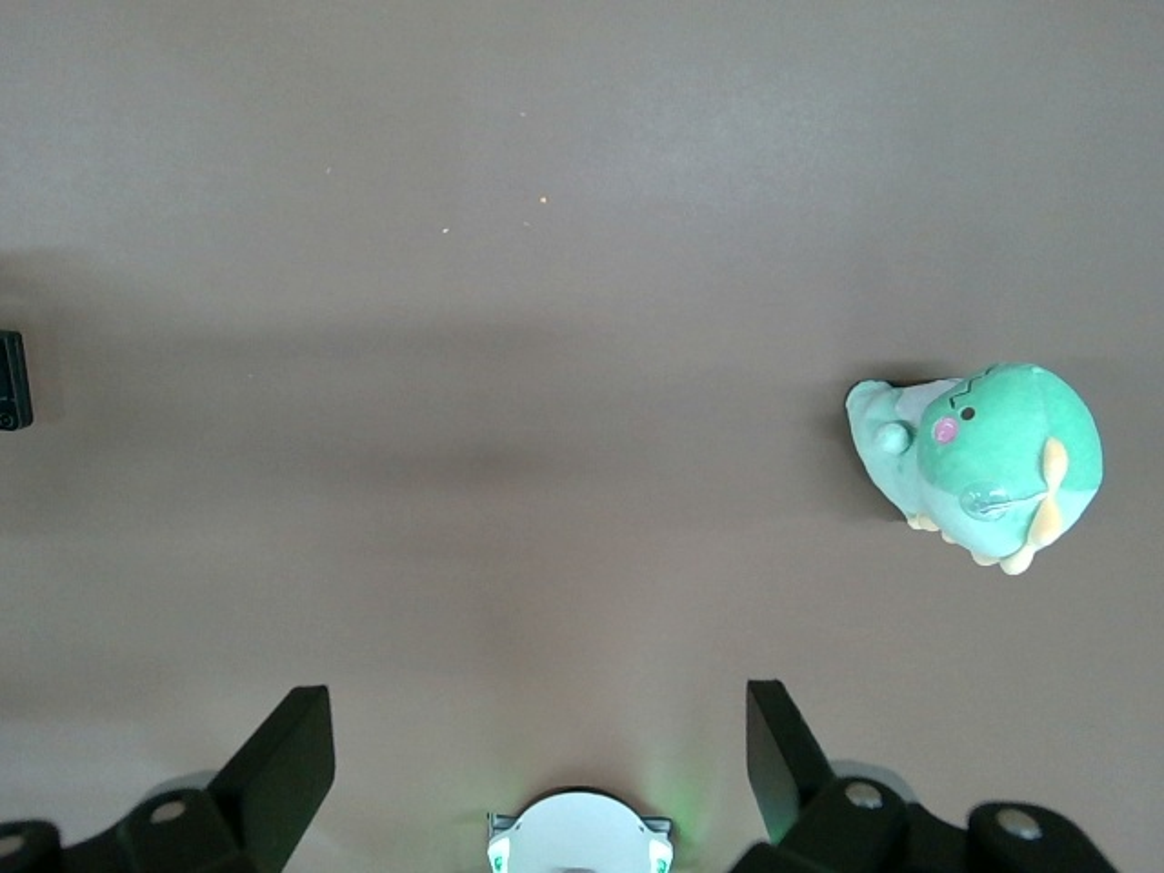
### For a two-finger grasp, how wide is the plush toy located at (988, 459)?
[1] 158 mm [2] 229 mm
[1] 158 mm

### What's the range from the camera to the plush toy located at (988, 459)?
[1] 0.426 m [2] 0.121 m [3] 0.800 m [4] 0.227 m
[1] 0.426 m

